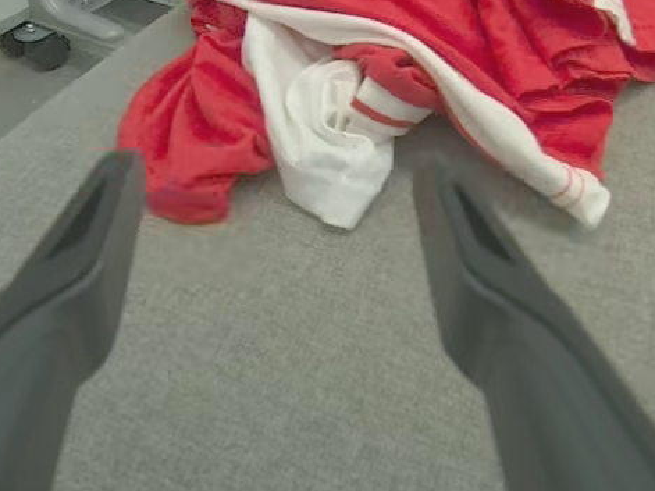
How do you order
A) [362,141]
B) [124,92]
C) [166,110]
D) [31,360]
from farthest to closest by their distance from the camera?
[124,92]
[166,110]
[362,141]
[31,360]

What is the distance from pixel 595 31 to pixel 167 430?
0.751ft

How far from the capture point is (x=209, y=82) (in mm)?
279

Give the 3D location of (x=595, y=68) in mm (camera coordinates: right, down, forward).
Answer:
(114, -76, 295)

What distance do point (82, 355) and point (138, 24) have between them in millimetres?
1078

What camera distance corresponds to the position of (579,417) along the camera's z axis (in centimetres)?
7.2

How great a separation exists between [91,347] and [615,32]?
0.288m

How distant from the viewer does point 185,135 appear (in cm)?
26.8

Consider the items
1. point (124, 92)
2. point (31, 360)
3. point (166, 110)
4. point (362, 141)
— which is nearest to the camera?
point (31, 360)

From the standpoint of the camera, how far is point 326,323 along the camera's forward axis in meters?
0.240

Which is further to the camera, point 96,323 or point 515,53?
point 515,53

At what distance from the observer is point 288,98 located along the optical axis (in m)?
0.266

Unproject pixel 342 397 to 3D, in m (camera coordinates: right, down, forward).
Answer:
(0.004, 0.047, 0.226)

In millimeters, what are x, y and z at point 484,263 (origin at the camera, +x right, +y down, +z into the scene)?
(19, 2, 86)

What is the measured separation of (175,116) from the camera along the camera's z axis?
279 millimetres

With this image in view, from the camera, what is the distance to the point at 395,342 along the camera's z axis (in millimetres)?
236

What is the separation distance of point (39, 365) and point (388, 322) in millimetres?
176

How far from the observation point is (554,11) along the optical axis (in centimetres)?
28.0

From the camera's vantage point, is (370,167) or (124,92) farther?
(124,92)

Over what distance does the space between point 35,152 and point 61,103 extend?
4.4 centimetres

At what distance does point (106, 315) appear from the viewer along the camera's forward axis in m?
0.085

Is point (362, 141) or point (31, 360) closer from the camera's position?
point (31, 360)

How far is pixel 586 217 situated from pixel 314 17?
0.414ft
